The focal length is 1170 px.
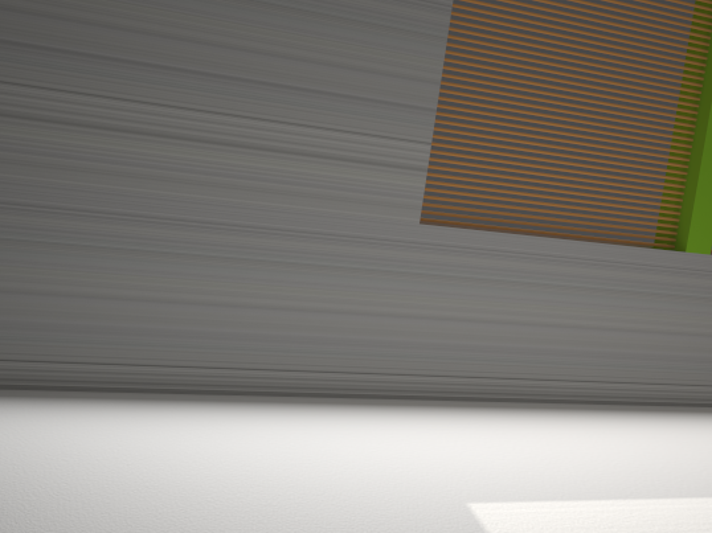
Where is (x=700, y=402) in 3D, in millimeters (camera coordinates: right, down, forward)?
(1495, 591, 5006)

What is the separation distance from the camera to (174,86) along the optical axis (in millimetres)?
3843

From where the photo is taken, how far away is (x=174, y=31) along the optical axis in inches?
150

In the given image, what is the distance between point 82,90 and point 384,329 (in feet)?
4.51

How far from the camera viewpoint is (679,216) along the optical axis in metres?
4.88

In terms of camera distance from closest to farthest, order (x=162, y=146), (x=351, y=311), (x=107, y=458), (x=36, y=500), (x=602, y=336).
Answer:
(x=36, y=500), (x=107, y=458), (x=162, y=146), (x=351, y=311), (x=602, y=336)

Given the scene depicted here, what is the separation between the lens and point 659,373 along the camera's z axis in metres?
4.88

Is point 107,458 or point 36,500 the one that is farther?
point 107,458

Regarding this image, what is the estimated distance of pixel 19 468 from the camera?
121 inches

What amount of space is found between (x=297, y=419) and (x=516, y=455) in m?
0.74

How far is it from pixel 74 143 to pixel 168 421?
924 mm

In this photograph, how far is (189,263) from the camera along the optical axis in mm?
3969

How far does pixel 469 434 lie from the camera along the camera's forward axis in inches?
159

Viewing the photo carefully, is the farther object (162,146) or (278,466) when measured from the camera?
(162,146)

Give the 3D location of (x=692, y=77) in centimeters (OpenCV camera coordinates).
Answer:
(140, -79, 478)

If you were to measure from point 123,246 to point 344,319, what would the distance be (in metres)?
0.85

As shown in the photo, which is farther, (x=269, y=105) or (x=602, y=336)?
(x=602, y=336)

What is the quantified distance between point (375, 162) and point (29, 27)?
125cm

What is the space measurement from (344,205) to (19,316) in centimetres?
116

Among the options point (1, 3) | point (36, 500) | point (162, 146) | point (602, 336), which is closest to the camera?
point (36, 500)

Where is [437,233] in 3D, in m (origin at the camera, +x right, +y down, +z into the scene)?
(0.30, -0.12, 4.33)

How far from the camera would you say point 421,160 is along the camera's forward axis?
167 inches

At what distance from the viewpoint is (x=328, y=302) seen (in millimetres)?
4204
